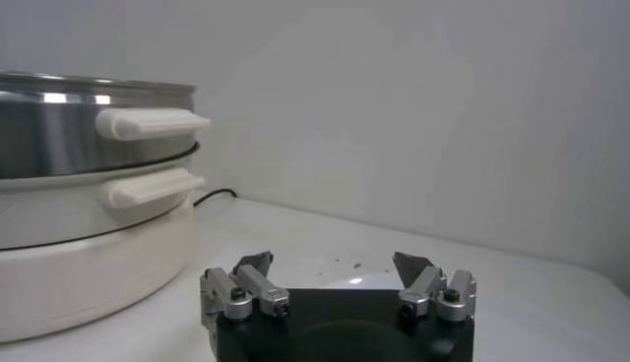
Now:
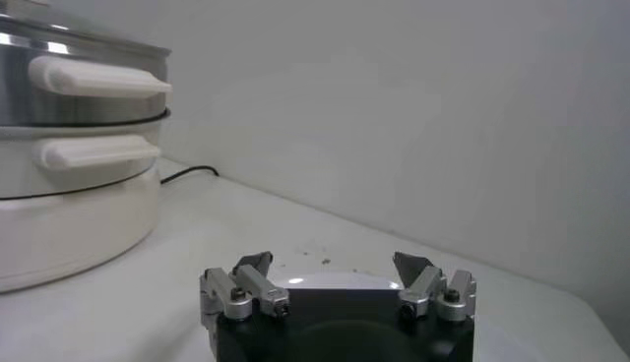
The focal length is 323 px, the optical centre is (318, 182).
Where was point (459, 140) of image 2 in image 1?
[467, 138]
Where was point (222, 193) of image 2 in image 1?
[246, 213]
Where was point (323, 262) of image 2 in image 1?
[355, 266]
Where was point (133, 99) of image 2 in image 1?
[175, 136]
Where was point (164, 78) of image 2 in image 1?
[195, 112]
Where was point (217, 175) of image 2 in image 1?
[235, 197]
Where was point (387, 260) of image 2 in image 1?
hidden
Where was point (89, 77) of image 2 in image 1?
[146, 122]
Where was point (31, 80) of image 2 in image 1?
[97, 131]
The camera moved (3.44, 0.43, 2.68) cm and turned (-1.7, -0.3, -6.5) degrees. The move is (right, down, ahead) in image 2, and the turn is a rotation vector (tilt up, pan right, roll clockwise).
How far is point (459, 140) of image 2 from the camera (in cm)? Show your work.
Match in image 1: (467, 138)
Lens distortion: small
With the camera's turn undone = (467, 138) rotated by (1.7, 0.3, 6.5) degrees = (474, 145)
Parallax in x = 474 − 459 = 15 px
Pixels from centre = 474 − 318 = 156 px
Depth = (focal length × move right − pixels from centre × move ahead) / parallax = (323 × 3.44 − 156 × 2.68) / 15 = (1111.12 − 418.08) / 15 = 693.04 / 15 = 46.2 cm
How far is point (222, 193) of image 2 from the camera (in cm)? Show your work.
Match in image 1: (246, 213)
Lens distortion: small
With the camera's turn undone = (246, 213) rotated by (1.7, 0.3, 6.5) degrees = (245, 195)
Parallax in x = 245 − 222 = 23 px
Pixels from centre = 245 − 318 = -73 px
Depth = (focal length × move right − pixels from centre × move ahead) / parallax = (323 × 3.44 − (-73) × 2.68) / 23 = (1111.12 − (-195.64)) / 23 = 1306.76 / 23 = 56.8 cm
